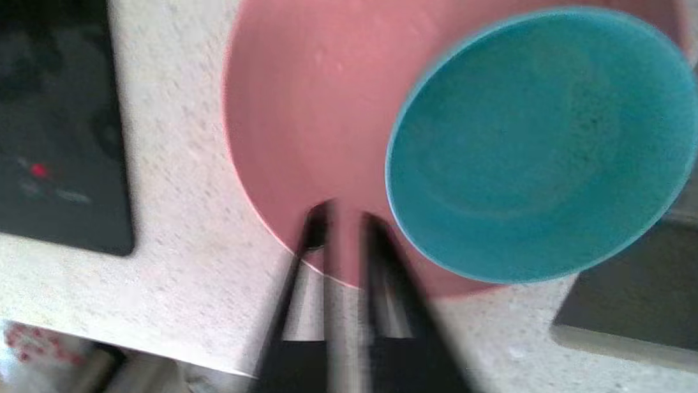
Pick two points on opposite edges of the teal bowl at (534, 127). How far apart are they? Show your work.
Actual size ≈ 11.4 cm
Edges: (482, 32), (606, 259)
Apparent size = √((606 − 482)² + (259 − 32)²) = 259 px
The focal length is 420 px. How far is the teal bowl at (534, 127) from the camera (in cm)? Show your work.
Depth = focal length × actual size ÷ apparent size = 420 × 11.4 ÷ 259 = 18.5 cm
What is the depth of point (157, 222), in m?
0.280
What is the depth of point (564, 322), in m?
0.277
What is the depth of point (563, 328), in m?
0.279
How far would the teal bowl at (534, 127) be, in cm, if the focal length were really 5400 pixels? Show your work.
Depth = focal length × actual size ÷ apparent size = 5400 × 11.4 ÷ 259 = 237.7 cm
